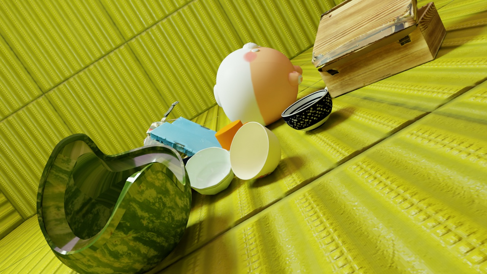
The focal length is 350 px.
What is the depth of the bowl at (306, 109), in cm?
82.0
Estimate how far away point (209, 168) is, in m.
0.768
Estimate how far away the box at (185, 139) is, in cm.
114.9
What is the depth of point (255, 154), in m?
0.686
